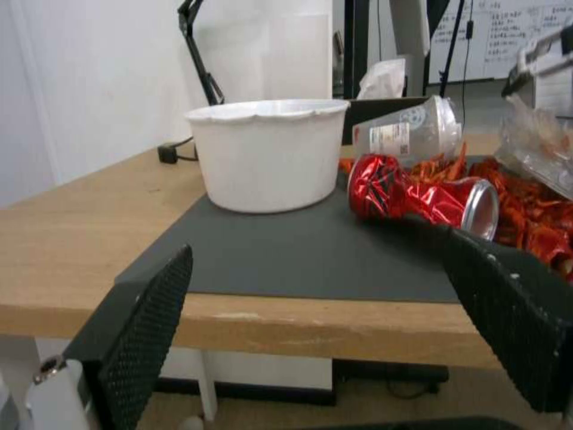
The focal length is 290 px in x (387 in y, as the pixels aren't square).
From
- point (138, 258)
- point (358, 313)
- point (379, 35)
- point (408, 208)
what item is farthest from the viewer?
point (379, 35)

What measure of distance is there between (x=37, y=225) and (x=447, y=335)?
46.3 cm

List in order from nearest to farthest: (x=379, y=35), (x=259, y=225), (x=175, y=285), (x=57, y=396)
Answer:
(x=57, y=396)
(x=175, y=285)
(x=259, y=225)
(x=379, y=35)

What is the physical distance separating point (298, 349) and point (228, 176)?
19.0 centimetres

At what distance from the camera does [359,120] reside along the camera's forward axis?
2.190ft

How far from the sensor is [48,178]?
897mm

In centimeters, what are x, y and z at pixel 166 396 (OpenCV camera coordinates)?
(-47.5, 53.0, 116.6)

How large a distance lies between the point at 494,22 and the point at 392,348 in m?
2.605

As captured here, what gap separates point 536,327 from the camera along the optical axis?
69 millimetres

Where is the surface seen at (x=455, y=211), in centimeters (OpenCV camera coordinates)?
(13.1, -0.5, 22.4)

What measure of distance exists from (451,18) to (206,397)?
7.930 ft

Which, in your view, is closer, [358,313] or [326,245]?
[358,313]

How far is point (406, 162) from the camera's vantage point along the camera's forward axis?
447 mm

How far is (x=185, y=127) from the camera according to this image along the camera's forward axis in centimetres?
83.6

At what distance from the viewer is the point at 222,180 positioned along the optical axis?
34.8 cm

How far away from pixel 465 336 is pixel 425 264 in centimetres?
6.9

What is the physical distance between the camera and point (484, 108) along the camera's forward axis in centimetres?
239.0

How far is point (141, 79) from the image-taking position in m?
0.814

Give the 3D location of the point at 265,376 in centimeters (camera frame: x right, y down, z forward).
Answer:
(-7.7, 45.1, 112.5)

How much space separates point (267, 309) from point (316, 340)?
39mm

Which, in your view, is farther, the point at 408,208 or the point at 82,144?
the point at 82,144

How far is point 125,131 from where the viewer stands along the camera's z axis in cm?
86.0

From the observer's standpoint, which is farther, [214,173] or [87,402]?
[214,173]
